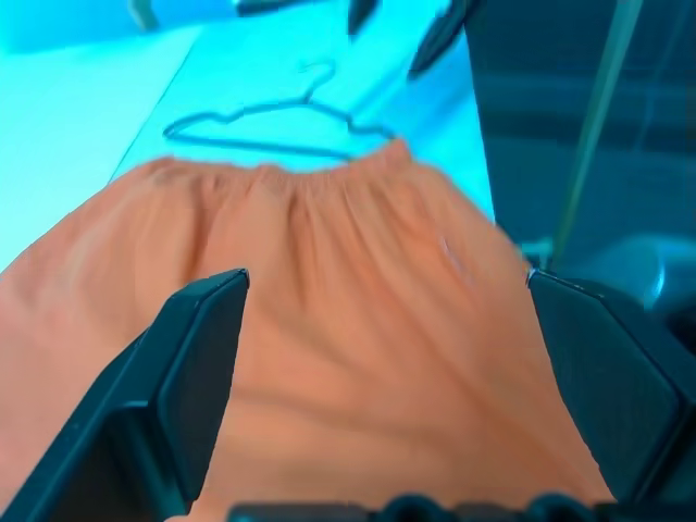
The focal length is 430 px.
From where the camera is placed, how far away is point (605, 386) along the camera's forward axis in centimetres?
7.6

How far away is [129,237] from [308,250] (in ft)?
0.472

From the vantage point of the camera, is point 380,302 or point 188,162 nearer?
point 380,302

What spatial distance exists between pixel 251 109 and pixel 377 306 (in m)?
0.300

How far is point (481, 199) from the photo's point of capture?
34.0 cm

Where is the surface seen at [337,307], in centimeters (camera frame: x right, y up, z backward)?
(-0.8, -3.1, -29.1)

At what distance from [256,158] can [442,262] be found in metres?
0.227

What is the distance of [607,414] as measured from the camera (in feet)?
0.248

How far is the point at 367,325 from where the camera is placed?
0.279 m

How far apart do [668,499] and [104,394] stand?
0.085 metres

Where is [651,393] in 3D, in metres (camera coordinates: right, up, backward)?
(0.046, -0.020, -0.065)

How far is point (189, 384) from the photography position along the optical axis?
6.9cm

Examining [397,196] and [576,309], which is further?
[397,196]

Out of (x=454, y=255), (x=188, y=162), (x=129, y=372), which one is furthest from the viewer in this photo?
(x=188, y=162)

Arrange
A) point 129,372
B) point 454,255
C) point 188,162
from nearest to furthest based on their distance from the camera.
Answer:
1. point 129,372
2. point 454,255
3. point 188,162

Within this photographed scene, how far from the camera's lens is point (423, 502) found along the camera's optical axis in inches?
2.07

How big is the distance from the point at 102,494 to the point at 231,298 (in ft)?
0.142

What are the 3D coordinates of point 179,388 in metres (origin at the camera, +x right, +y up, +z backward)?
(-0.026, -0.020, -0.066)

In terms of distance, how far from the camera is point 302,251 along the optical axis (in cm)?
31.9

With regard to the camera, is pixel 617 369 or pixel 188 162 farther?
pixel 188 162

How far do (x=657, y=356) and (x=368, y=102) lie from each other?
41.6cm

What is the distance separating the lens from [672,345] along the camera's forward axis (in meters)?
0.068

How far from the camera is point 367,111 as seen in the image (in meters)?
0.433
